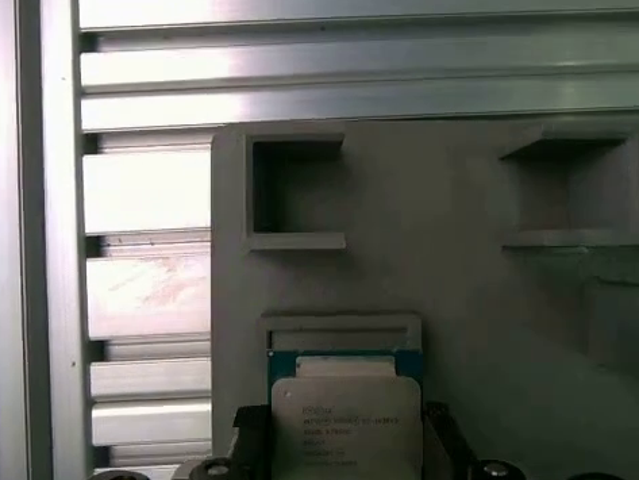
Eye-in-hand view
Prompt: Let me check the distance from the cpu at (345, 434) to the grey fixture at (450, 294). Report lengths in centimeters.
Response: I'd say 7.2 cm.

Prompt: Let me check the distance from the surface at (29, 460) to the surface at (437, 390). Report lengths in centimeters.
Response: I'd say 15.4 cm.

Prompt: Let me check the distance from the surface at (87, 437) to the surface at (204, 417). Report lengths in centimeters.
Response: I'd say 4.5 cm.

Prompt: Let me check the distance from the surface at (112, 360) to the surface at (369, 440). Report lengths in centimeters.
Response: I'd say 10.8 cm.

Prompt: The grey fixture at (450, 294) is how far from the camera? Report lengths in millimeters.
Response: Depth: 199 mm.

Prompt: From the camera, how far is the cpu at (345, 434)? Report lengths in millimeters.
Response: 150 mm from the camera.

